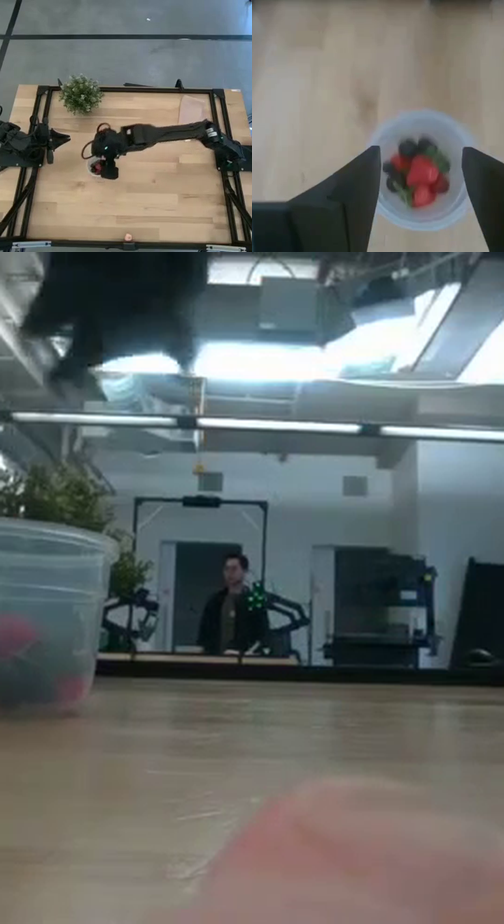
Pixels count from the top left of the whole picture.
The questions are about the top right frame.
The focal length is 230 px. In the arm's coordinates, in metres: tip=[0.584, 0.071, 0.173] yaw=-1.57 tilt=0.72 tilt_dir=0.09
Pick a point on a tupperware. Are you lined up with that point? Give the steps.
Tupperware: at (420, 171)
Spot straight below the gripper: (418, 189)
Offset right in the image ≈ 0.002 m
Offset up in the image ≈ 0.017 m
Image right, in the arm's axes = (cos(yaw), sin(yaw)) = (cos(-1.57), sin(-1.57)) = (0.001, -1.000)
Image up, in the arm's axes = (-sin(yaw), cos(yaw)) = (1.000, 0.001)
Move = offset right × image right + offset up × image up = 0.002 × (0.001, -1.000) + 0.017 × (1.000, 0.001) = (0.017, -0.002) m
New position = tip + move = (0.584, 0.071) + (0.017, -0.002) = (0.601, 0.069) m
Length of the move = √(0.017² + (-0.002)²) = 0.017 m
Lined up (within 0.02 m)? 0.017 < 0.02, so yes
